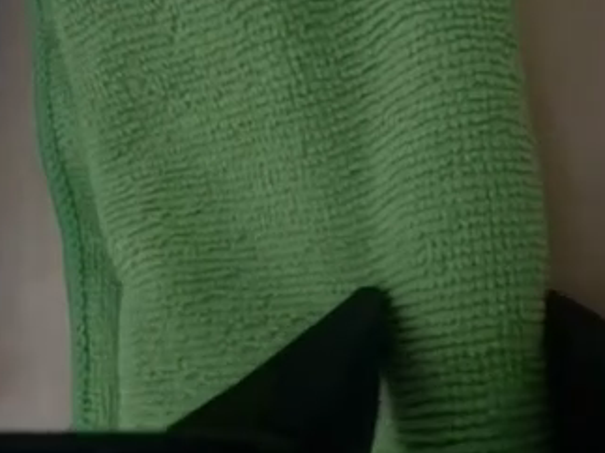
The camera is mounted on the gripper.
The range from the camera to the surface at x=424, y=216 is 10 centimetres.
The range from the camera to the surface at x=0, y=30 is 20 centimetres.
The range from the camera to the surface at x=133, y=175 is 14 centimetres.
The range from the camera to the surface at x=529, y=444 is 9 centimetres.
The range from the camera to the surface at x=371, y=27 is 11 centimetres.
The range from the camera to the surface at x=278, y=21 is 12 centimetres.
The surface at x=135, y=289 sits 14 centimetres from the camera.
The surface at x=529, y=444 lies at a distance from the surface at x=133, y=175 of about 10 centimetres.
